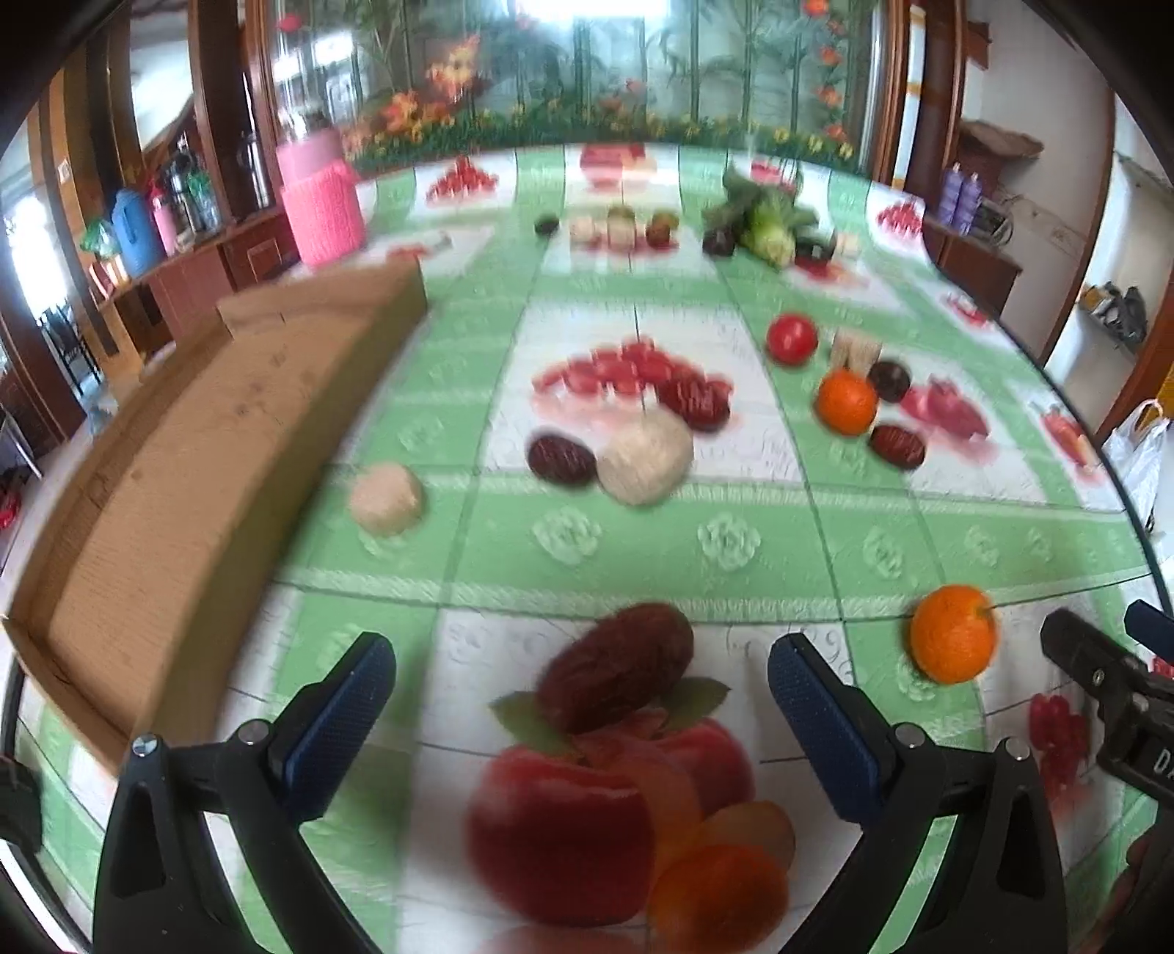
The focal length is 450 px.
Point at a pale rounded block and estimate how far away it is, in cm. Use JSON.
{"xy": [646, 456], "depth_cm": 14.9}
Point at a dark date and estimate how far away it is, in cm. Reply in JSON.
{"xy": [562, 461], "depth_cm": 16.0}
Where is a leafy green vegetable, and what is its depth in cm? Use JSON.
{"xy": [764, 221], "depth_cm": 30.3}
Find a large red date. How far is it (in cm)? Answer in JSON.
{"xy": [615, 677], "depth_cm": 10.2}
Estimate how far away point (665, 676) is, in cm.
10.8
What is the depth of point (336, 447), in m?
0.183
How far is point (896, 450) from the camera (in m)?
0.168
